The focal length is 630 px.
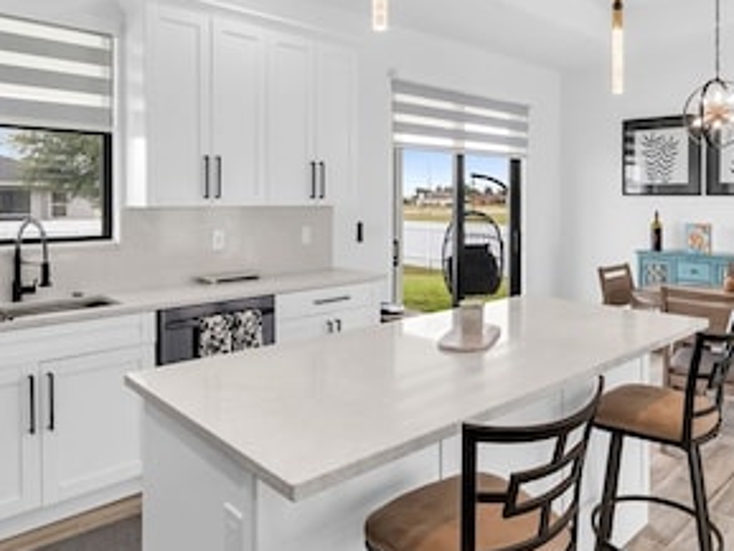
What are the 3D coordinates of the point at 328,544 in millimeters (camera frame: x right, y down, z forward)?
(-70, 608, 1587)

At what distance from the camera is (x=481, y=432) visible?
1.23 metres

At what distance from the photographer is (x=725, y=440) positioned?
3.55 m

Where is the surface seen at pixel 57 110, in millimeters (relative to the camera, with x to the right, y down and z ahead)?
(-1568, -882, 3382)

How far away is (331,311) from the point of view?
3.78 meters

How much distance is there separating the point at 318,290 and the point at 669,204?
11.6 feet

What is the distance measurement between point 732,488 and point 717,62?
325 cm

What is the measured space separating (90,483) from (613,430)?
7.40 ft

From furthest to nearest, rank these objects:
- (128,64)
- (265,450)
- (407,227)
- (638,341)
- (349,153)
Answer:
(407,227)
(349,153)
(128,64)
(638,341)
(265,450)

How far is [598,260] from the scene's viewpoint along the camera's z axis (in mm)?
6030

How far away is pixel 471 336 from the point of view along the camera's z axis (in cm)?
210

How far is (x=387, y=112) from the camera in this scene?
4.62 m

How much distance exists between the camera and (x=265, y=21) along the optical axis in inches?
140

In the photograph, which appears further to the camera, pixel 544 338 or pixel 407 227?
pixel 407 227

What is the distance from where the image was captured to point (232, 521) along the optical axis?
1504 millimetres

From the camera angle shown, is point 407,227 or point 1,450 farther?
point 407,227

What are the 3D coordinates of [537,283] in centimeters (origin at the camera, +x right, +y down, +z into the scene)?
(173, 5, 615)

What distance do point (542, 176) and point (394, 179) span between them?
206cm

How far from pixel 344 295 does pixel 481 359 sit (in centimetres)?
194

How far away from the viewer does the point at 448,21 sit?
4.48m

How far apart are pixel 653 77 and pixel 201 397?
523 centimetres

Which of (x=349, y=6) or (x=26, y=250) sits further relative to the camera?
(x=349, y=6)

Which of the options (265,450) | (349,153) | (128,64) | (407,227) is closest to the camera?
(265,450)
